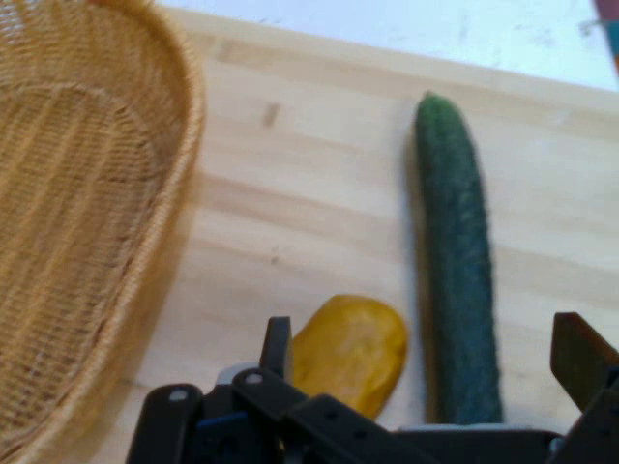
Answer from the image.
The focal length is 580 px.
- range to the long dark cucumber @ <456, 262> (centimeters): 33
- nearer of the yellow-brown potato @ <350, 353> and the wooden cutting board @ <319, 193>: yellow-brown potato
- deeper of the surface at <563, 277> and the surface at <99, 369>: surface at <563, 277>
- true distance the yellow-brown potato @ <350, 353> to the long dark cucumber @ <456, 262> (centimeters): 9
